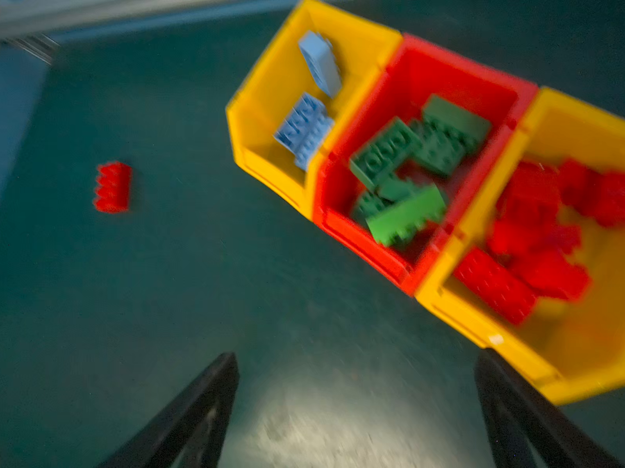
- Which border of the image, left or right, is nearer to the red lego near x=114, y=179?
= left
- With one ping from a sonar on the camera, would it pick up the echo off the red lego near x=114, y=179 after the one off the green lego near x=380, y=156?
= yes
- Turn the image a quarter turn anticlockwise: which of the light blue lego near x=315, y=46 or the red lego near x=114, y=179 is then nearer the right-hand edge?
= the red lego
- Turn the image a quarter turn anticlockwise: which of the red lego near x=114, y=179 or the light blue lego near x=315, y=46 is then nearer the left-hand edge?
= the light blue lego
- Would the green lego near x=380, y=156 need a longer hook than the red lego near x=114, y=179 to pull it in to the camera?
= no
- If the gripper drifted off the red lego near x=114, y=179 and ended up over the light blue lego near x=315, y=46, which way did it drift, right or left?
= right
